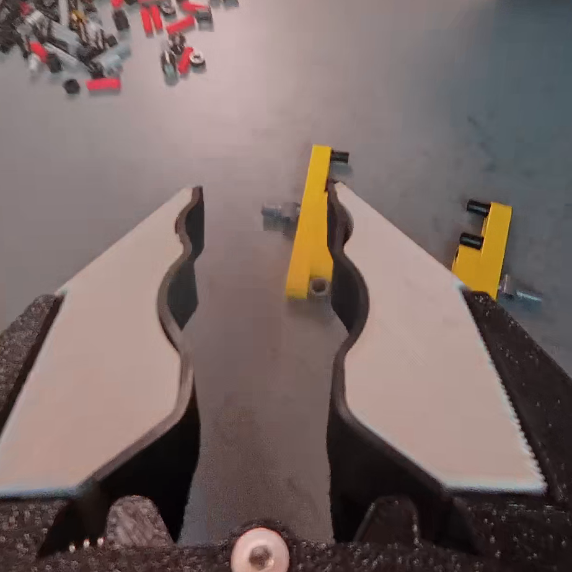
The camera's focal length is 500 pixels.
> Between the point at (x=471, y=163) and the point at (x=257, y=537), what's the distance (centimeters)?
I get 19.5 centimeters.
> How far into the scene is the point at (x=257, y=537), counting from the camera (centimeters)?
Close to 6.1 centimeters.
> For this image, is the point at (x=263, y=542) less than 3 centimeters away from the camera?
no
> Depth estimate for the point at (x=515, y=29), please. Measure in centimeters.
Around 24.9 centimeters.
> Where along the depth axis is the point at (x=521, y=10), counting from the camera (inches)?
The point at (x=521, y=10) sits about 10.0 inches away.
